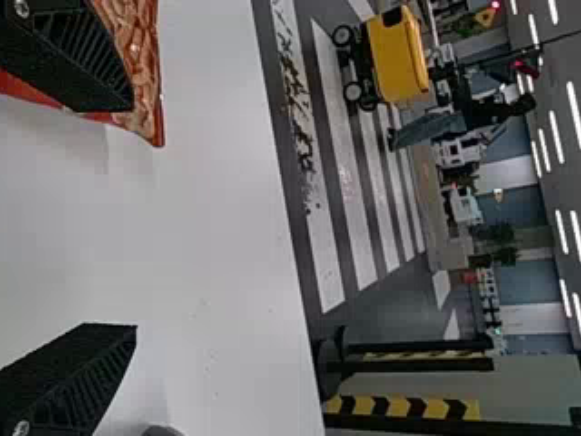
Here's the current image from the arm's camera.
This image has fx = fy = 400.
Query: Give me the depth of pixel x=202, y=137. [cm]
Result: I'd estimate 43.8 cm.
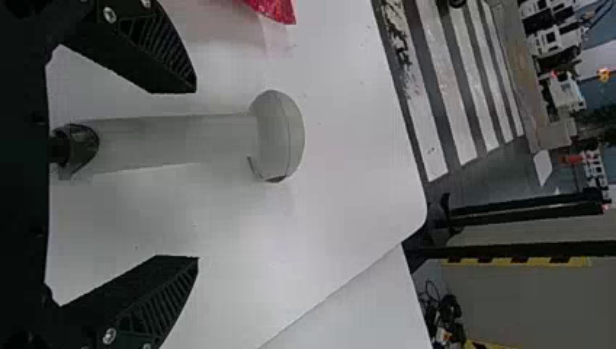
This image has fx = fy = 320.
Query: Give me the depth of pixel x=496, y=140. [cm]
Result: I'd estimate 384.2 cm.
